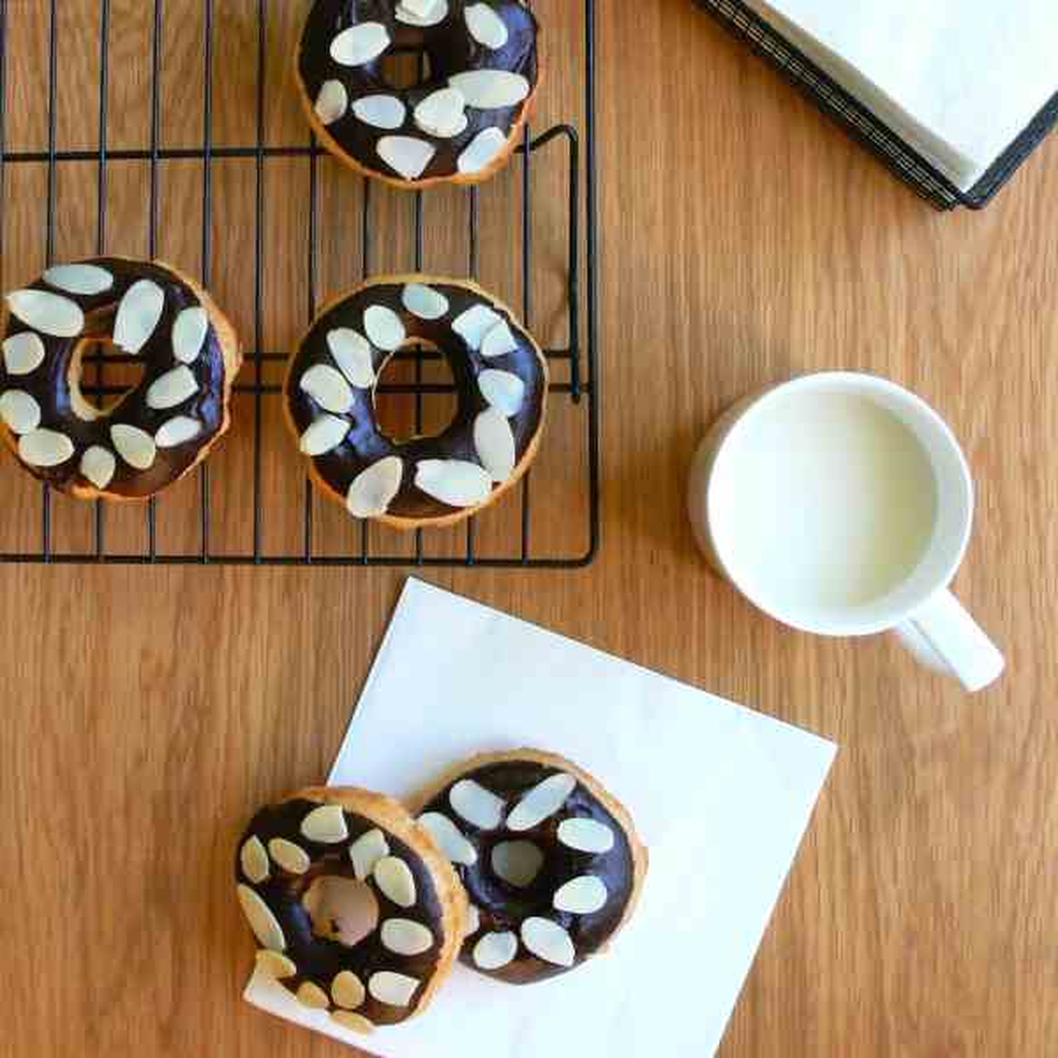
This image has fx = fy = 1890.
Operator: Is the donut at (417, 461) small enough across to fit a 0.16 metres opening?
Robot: Yes.
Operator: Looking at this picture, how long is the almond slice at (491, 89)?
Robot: ~0.025 metres.
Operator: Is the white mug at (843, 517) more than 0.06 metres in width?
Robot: Yes.
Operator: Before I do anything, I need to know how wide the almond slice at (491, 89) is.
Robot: ~0.011 metres.
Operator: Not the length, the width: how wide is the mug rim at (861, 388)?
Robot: ~0.081 metres.
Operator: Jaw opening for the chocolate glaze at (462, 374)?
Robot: ~0.073 metres.
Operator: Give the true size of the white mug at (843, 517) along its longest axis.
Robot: ~0.118 metres.
